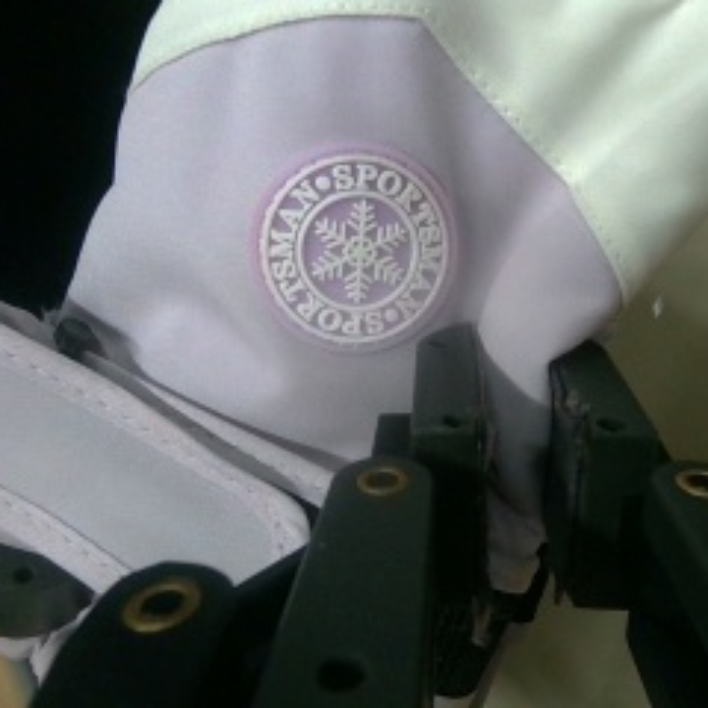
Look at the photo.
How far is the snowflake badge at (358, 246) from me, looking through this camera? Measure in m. Roughly 0.090 metres.
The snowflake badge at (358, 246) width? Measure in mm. Roughly 27 millimetres.
